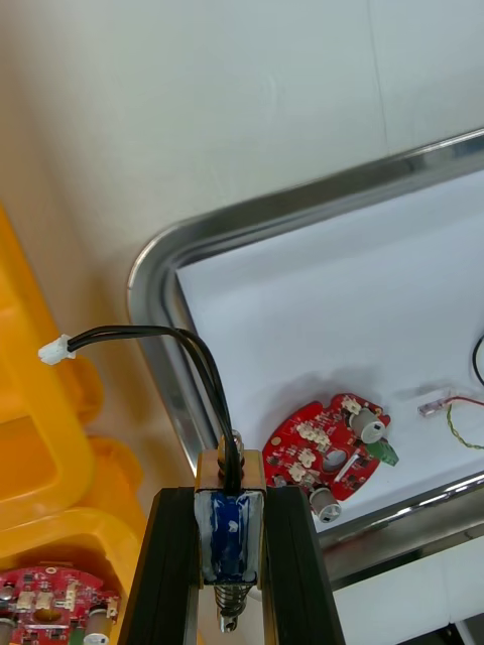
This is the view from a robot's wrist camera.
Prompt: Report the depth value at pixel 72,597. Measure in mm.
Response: 251 mm, roughly.

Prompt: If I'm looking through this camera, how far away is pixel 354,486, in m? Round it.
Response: About 0.27 m.

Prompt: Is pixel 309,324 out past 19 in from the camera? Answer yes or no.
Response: no

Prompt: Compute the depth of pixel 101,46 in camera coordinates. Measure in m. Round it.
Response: It's 0.18 m away.

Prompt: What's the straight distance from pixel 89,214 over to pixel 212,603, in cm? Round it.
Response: That's roughly 29 cm.

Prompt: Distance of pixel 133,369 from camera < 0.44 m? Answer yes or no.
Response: yes

